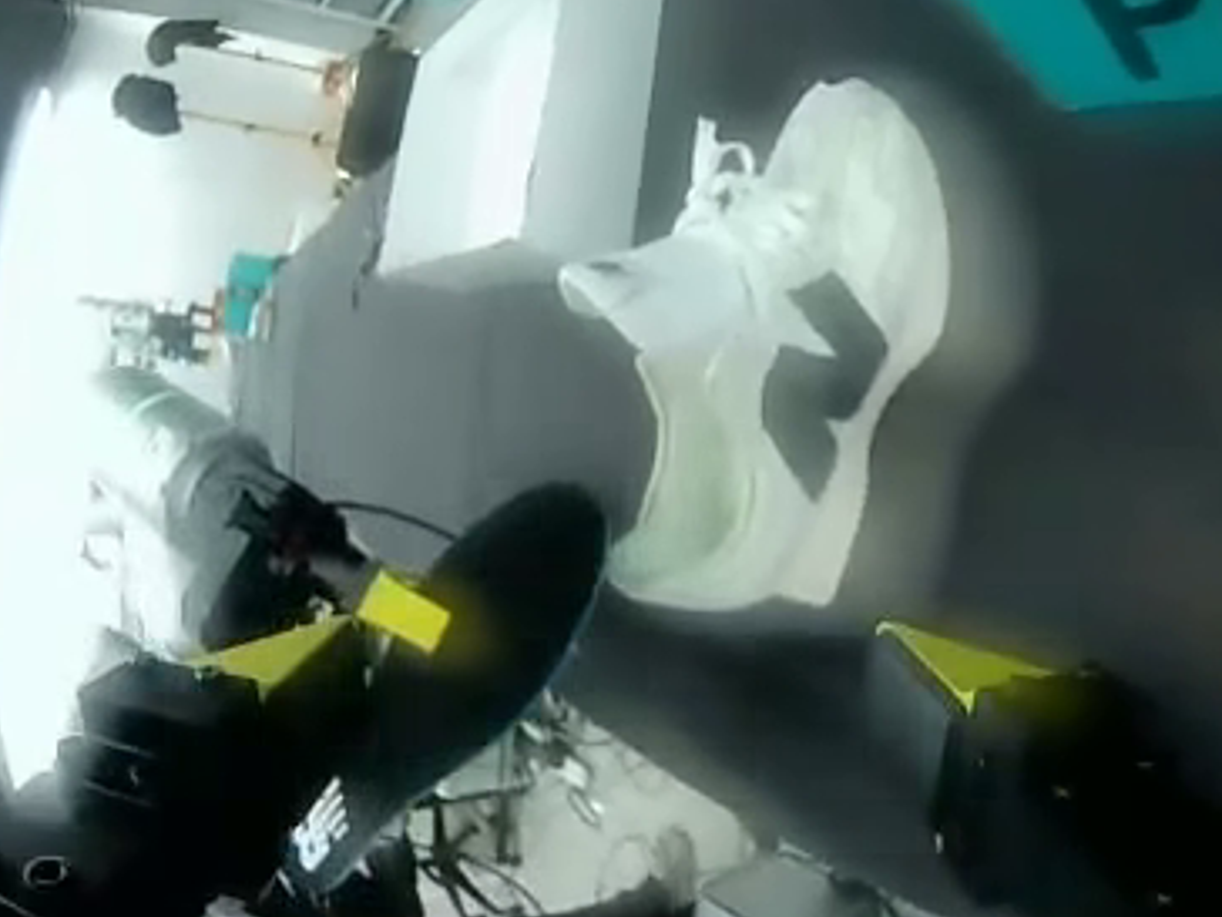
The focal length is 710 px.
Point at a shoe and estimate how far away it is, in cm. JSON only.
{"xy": [787, 310], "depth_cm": 31.5}
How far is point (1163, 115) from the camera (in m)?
0.235
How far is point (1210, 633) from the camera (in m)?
0.201
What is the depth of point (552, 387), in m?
0.638
